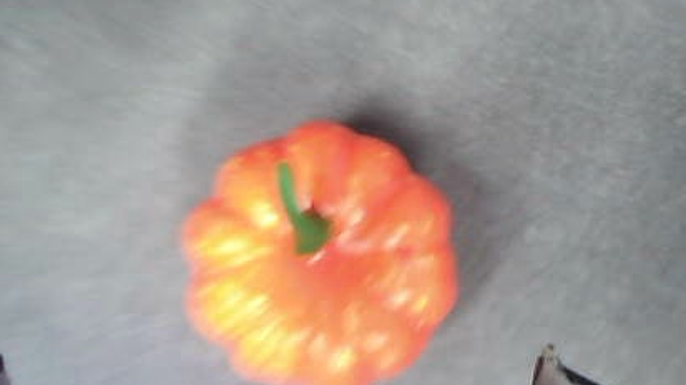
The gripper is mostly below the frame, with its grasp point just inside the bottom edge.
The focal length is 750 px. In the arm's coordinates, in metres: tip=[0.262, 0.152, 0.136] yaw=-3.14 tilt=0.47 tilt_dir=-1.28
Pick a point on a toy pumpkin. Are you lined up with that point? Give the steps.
Toy pumpkin: at (319, 259)
Going straight down, the gripper lands at: (310, 345)
Error right in the picture ~ 0.003 m
Error up in the picture ~ 0.024 m
Picture right, in the arm's axes = (cos(yaw), sin(yaw)) = (cos(-3.14), sin(-3.14)) = (-1.000, -0.002)
Picture up, in the arm's axes = (-sin(yaw), cos(yaw)) = (0.002, -1.000)
Move = error right * picture right + error up * picture up = 0.003 * (-1.000, -0.002) + 0.024 * (0.002, -1.000) = (-0.003, -0.024) m
New position = tip + move = (0.262, 0.152) + (-0.003, -0.024) = (0.259, 0.128) m
Length of the move = sqrt((-0.003)**2 + (-0.024)**2) = 0.024 m
Lined up (within 0.02 m)? 0.024 >= 0.02, so no
